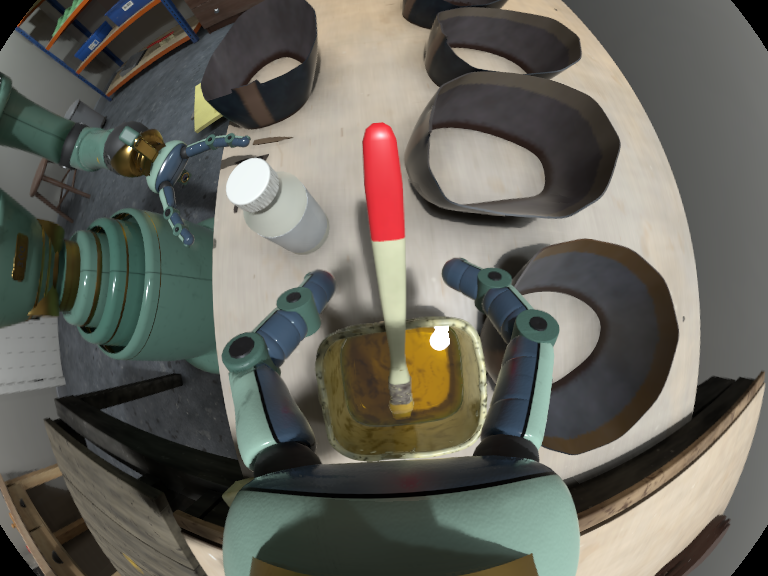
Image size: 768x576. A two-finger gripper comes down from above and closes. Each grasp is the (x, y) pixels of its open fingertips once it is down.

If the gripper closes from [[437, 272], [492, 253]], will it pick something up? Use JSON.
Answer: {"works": false, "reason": "misses"}

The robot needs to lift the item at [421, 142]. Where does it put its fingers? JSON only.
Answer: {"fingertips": [[402, 175], [444, 164]]}

